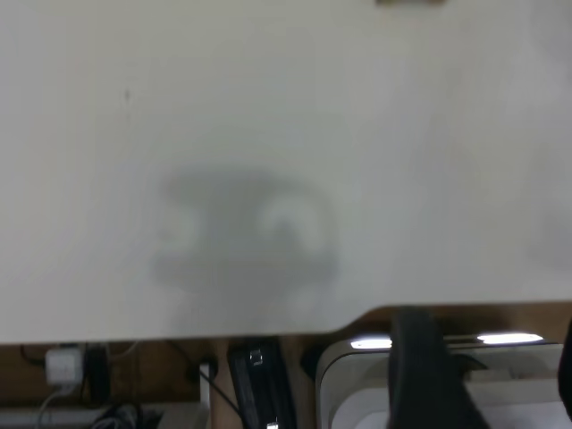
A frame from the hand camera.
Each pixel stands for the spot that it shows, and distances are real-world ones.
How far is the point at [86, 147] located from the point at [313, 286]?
24.4 centimeters.
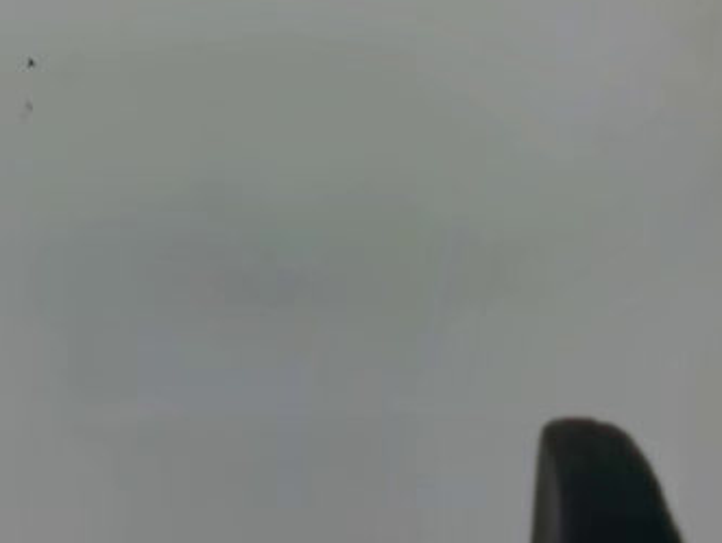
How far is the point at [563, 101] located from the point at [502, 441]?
14.3 centimeters.
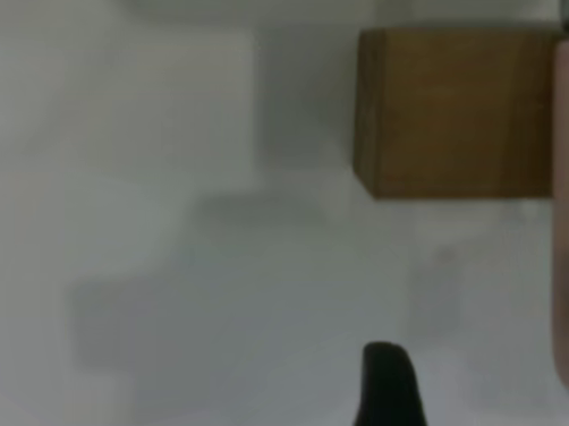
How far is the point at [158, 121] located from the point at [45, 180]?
2.8 centimeters.
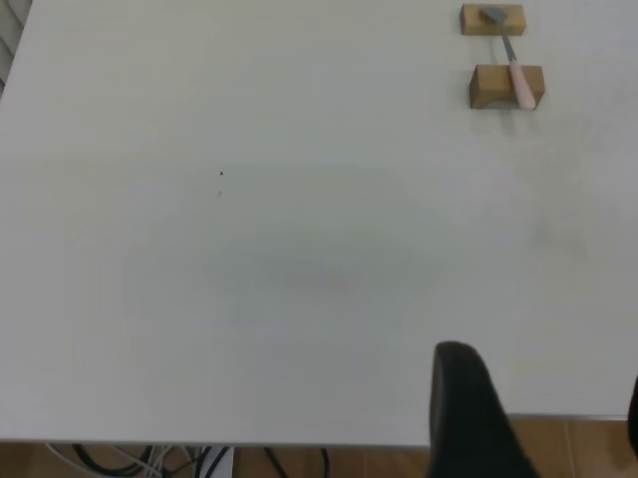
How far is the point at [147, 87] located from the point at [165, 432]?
31.9 centimeters.
